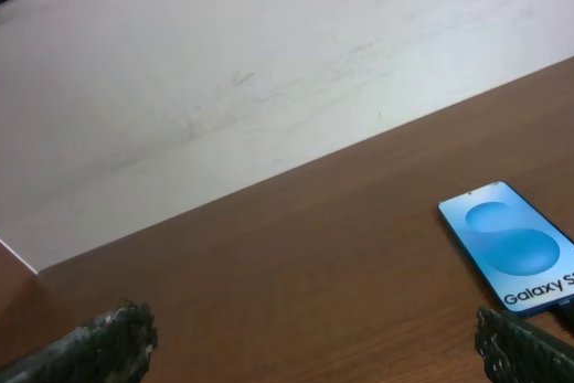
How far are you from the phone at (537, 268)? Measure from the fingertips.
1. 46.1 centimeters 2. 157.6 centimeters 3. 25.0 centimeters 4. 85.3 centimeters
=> 3
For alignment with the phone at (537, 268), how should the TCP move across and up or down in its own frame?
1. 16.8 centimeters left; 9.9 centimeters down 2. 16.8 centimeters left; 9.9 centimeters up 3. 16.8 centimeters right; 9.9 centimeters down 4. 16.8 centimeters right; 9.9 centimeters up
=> 3
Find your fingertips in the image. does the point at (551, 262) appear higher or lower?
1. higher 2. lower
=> 1
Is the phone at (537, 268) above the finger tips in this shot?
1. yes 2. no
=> 1
